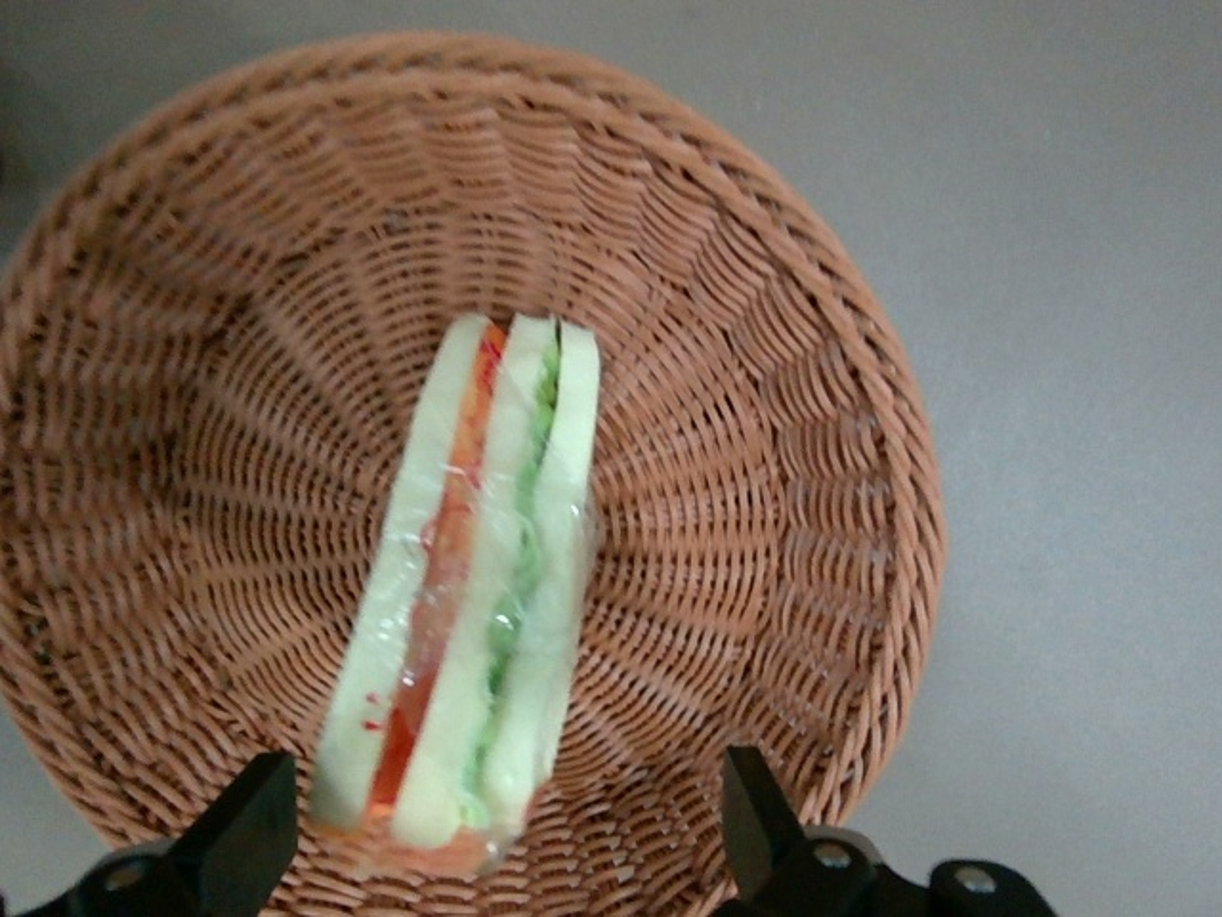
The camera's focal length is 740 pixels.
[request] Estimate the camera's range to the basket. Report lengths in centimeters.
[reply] 25.3
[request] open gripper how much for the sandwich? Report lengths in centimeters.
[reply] 5.2
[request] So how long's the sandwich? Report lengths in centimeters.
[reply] 15.2
